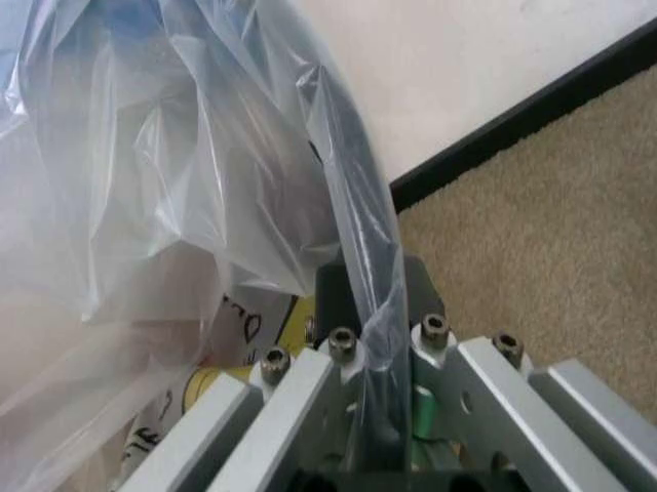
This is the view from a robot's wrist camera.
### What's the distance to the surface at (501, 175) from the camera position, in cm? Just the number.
48.0

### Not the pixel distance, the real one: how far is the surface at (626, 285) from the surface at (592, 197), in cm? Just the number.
9.4

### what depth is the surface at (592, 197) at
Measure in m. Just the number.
0.410

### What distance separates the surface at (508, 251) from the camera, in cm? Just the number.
43.5

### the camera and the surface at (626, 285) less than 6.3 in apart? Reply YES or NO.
NO

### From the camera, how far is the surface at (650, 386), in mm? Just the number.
318

